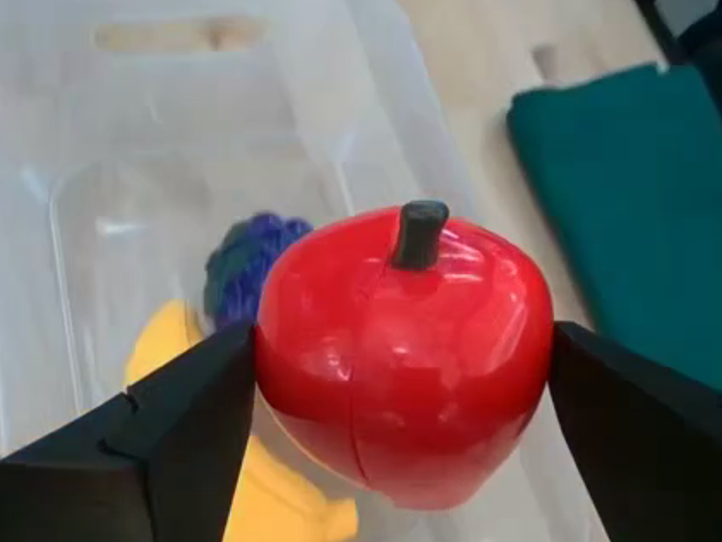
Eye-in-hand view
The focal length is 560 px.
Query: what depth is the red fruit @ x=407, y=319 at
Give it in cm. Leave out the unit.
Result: 9.0
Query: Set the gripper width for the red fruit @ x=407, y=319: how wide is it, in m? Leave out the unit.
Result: 0.053
